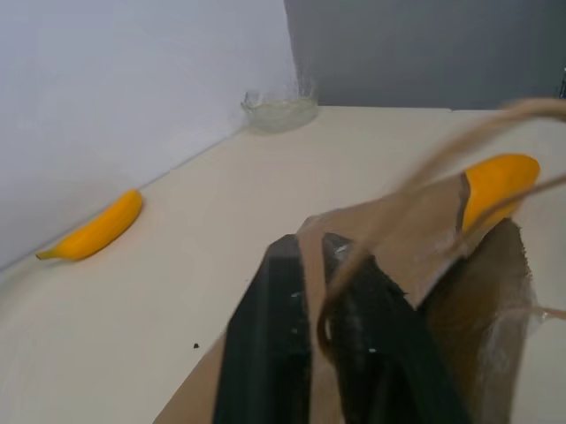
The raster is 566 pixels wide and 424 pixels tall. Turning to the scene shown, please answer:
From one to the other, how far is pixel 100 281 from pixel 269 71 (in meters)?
0.550

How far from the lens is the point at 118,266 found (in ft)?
1.402

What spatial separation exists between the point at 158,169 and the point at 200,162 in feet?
0.245

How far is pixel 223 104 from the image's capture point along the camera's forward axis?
2.263ft

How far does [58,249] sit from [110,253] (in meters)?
0.066

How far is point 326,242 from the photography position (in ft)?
0.271

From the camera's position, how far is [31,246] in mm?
506

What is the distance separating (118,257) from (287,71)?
1.831 ft

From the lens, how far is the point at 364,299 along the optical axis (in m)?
0.067

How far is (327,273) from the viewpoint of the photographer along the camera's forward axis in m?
0.074

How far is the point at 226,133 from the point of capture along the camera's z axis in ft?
2.345

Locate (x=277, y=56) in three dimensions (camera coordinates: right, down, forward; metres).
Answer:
(-0.011, -0.343, 0.753)

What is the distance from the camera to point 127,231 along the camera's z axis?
493mm

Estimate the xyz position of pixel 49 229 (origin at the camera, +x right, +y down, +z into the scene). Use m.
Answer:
(-0.349, 0.022, 0.518)

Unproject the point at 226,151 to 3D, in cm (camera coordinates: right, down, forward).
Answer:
(-10.5, -12.0, 66.3)

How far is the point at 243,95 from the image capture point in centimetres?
71.9
